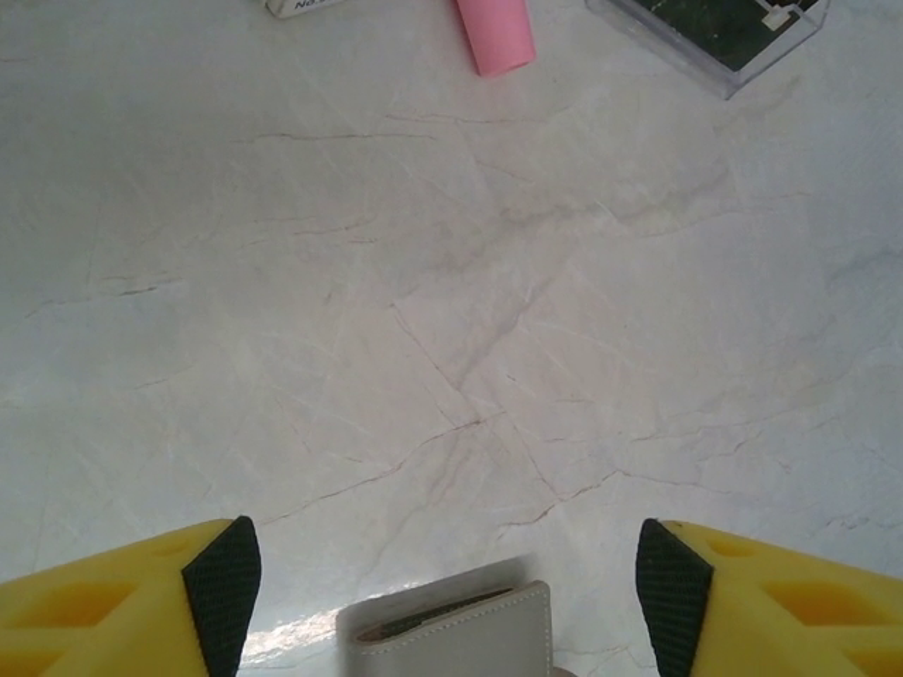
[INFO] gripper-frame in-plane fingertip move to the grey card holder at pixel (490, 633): right by 1.7 cm, down by 11.9 cm
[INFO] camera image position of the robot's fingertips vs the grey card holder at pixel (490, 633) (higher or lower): higher
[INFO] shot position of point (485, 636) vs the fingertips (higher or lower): lower
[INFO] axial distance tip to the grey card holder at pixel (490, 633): 7.0 cm
